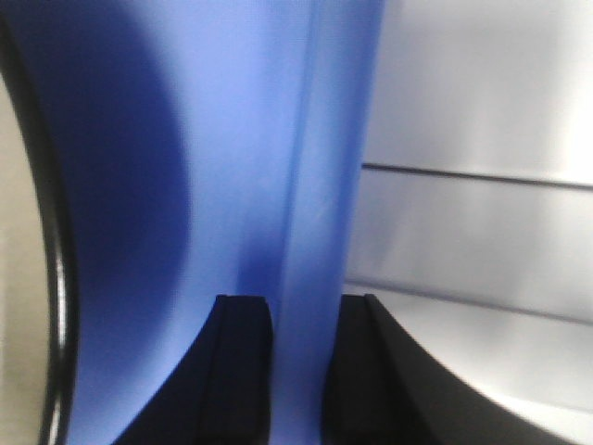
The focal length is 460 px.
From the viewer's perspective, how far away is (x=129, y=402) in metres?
0.141

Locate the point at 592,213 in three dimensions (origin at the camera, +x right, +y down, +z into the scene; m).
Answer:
(0.082, 0.002, 0.127)

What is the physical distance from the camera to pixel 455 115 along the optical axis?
0.439 feet

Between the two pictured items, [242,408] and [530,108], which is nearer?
[242,408]

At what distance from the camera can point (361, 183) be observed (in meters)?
0.140

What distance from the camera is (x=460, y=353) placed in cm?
13.3

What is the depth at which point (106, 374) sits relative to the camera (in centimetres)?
13.7

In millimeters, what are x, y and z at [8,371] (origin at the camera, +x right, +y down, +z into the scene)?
(-57, 32, 91)

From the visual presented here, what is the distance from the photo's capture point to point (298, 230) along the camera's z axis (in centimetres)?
9.4

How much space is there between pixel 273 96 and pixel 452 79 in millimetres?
52

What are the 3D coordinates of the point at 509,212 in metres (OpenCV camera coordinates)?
(0.061, 0.001, 0.132)

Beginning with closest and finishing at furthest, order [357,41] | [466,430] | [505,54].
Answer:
[466,430] < [357,41] < [505,54]

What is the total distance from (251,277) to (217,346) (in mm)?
56

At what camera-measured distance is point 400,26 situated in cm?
13.5

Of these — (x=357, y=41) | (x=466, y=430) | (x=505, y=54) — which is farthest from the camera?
(x=505, y=54)

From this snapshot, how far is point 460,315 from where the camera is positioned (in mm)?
133

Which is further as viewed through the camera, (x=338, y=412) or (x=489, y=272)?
(x=489, y=272)

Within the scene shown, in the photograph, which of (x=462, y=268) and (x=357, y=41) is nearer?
(x=357, y=41)

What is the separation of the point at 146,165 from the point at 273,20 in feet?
0.184

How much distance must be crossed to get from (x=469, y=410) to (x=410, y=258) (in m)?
0.075

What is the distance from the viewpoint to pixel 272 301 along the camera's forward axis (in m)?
0.135

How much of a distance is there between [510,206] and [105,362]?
0.415 feet

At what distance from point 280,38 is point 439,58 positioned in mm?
46
